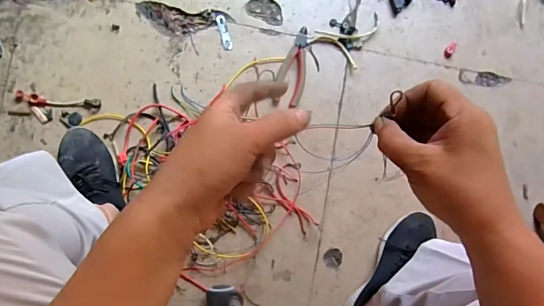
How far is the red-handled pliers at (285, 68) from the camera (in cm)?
70.9
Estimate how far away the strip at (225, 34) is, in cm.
70.5
